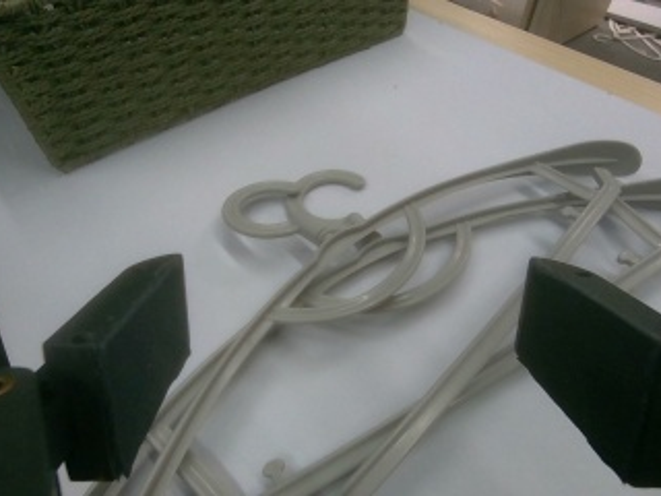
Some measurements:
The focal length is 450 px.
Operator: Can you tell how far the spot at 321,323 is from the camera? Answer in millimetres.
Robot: approximately 254 mm
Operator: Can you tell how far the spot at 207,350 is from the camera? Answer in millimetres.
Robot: approximately 243 mm
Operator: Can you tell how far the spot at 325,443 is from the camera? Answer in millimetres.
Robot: approximately 212 mm
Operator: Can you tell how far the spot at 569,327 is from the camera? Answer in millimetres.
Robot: approximately 86 mm
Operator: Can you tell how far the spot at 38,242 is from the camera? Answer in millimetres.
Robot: approximately 293 mm
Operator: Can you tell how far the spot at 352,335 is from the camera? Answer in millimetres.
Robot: approximately 249 mm
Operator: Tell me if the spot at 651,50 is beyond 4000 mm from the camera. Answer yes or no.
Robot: no
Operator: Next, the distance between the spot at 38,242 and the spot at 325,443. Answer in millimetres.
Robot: approximately 231 mm
